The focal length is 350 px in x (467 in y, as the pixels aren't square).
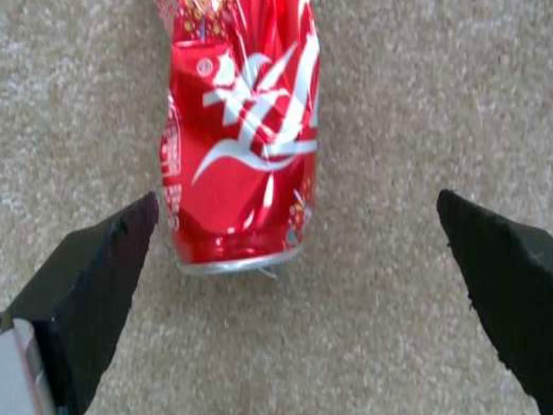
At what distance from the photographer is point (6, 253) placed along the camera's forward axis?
161mm

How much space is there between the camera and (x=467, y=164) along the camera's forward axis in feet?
0.525

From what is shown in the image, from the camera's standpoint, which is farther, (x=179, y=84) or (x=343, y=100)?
(x=343, y=100)

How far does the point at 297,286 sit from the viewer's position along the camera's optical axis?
161 millimetres

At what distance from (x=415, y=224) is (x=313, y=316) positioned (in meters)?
0.057

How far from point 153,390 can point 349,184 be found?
0.117m

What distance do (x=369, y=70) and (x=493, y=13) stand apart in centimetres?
6.0

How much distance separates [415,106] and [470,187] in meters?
0.038

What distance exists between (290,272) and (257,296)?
0.058ft

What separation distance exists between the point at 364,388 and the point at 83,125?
160mm

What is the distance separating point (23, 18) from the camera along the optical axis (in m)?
0.159

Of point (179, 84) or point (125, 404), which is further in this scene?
point (125, 404)

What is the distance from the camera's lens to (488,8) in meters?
0.159

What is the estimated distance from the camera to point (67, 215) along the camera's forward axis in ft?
0.527

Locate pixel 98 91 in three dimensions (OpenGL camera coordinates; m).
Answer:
(-0.083, 0.041, -0.159)

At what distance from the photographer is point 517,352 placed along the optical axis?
0.090 meters

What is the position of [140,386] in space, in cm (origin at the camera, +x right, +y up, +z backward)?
(-6.4, -6.4, -16.2)

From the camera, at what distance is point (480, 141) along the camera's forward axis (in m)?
0.160

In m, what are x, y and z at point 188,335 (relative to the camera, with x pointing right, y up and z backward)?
(-0.041, -0.045, -0.161)

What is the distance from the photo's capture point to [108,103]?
160mm
